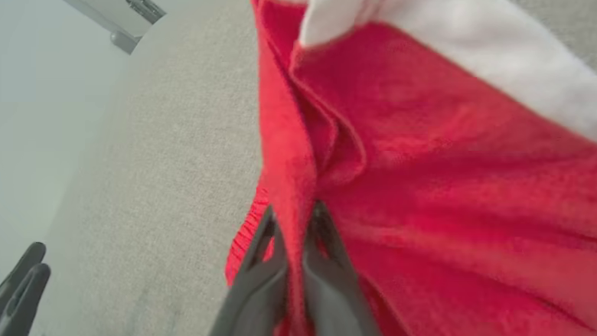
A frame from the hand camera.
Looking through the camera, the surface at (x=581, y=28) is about 20.6 centimeters away.
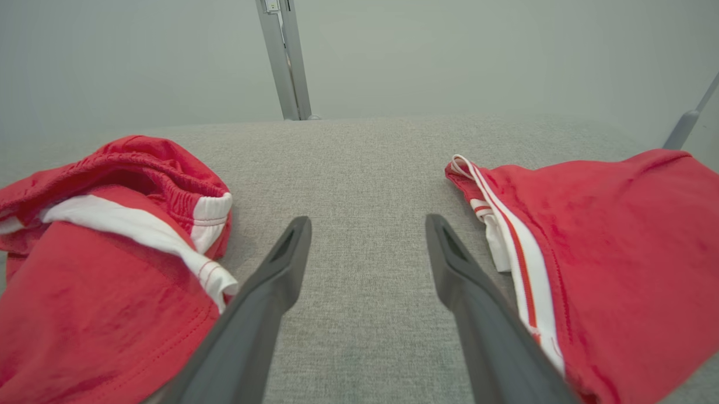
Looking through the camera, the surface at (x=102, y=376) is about 13.2 centimeters away.
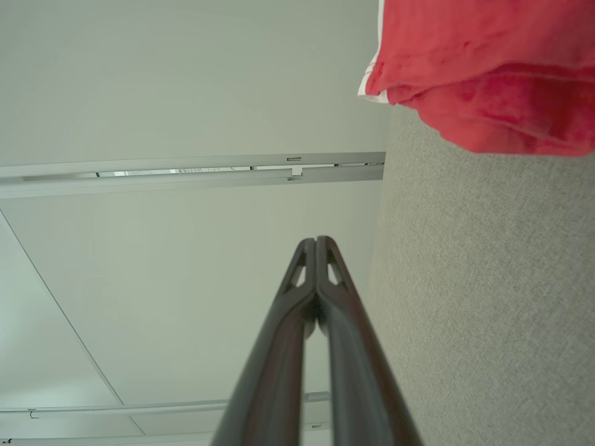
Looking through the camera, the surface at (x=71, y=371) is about 105.5 centimeters away.
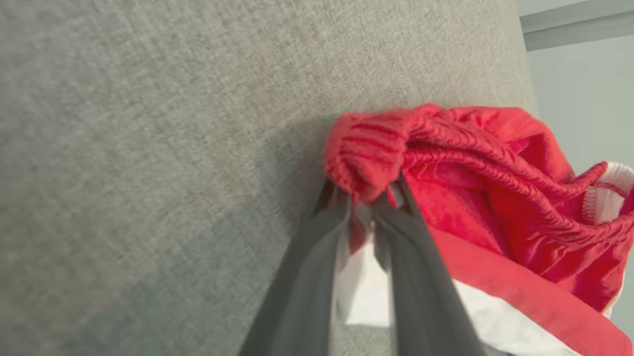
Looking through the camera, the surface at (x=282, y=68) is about 10.1 centimeters away.
